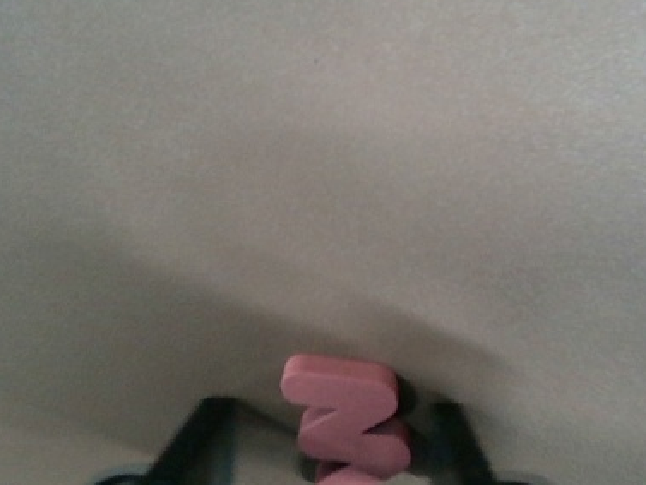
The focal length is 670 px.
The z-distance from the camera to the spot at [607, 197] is 13.2cm.
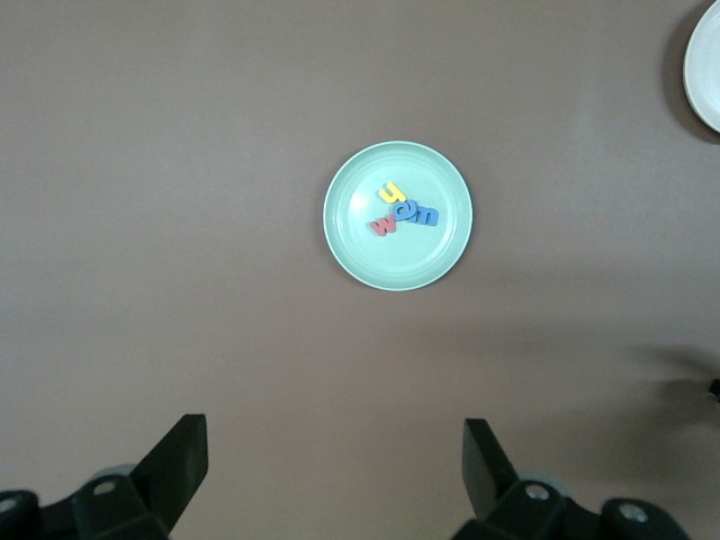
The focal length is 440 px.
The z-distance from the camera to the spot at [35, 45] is 59.8cm.
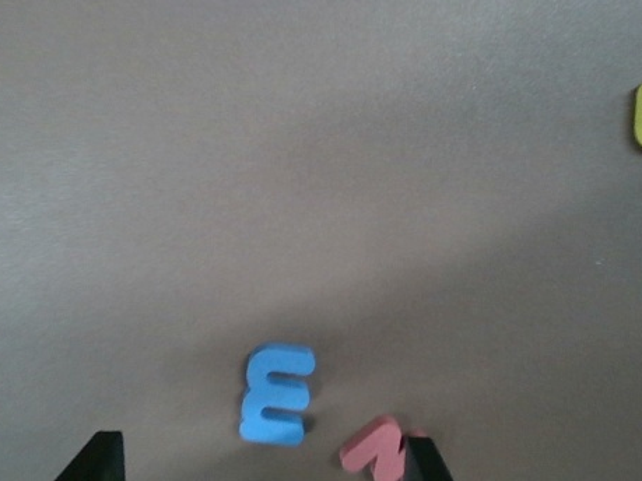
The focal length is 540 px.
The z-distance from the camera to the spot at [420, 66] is 19.2cm.
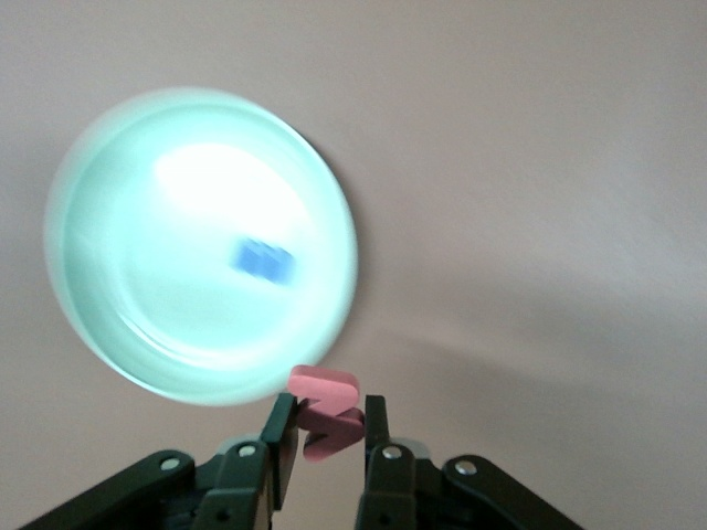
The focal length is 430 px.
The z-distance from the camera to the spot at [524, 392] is 29.7cm.
